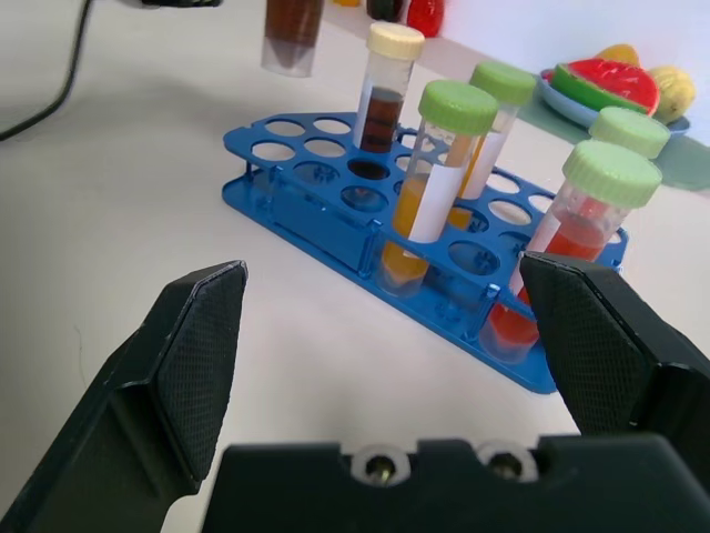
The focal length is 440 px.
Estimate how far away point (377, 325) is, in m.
0.244
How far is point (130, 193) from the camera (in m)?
0.284
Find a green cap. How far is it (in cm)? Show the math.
Pixel: (455, 106)
Endpoints: (422, 94), (493, 120)
Span in pixels = sqrt((493 - 422)**2 + (120 - 94)**2) = 76 px
Real span ~ 3.3 cm
Distance from the camera = focal length * real span / span in pixels = 440 * 3.3 / 76 = 19.1 cm
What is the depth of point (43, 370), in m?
0.187
